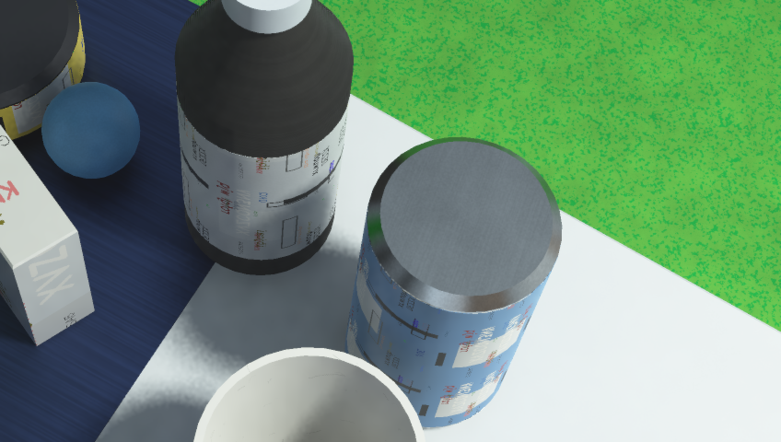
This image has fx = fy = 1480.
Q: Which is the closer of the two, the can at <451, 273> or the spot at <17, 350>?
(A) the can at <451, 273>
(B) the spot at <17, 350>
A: (A)
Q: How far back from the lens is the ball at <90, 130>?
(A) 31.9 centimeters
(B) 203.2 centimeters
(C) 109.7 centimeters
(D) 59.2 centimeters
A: (D)
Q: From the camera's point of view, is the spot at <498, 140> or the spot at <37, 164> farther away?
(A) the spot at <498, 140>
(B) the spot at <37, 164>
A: (A)
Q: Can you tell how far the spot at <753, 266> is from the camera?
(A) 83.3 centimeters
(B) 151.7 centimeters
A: (B)
